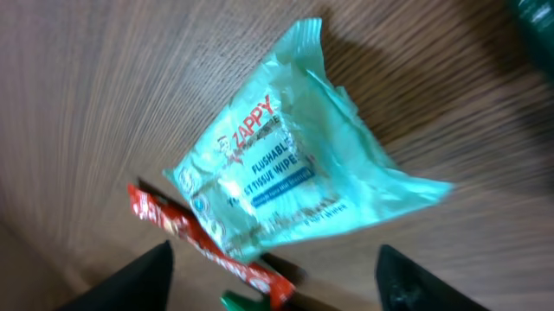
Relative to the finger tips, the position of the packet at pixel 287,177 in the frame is higher.
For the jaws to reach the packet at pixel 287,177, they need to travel 0.5 centimetres right, 1.5 centimetres up and 2.9 centimetres forward.
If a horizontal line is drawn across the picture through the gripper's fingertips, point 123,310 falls below it.
